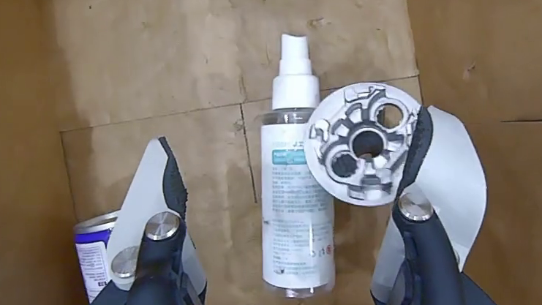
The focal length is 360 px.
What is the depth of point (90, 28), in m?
0.207
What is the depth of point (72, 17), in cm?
20.7
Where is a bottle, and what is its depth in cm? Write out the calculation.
Pixel: (297, 216)
Opposite edges: (293, 35), (299, 297)
Apparent size = √((299 − 293)² + (297 − 35)²) = 262 px
Actual size ≈ 13.3 cm
Depth = focal length × actual size ÷ apparent size = 360 × 13.3 ÷ 262 = 18.3 cm
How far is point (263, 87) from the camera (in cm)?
21.0
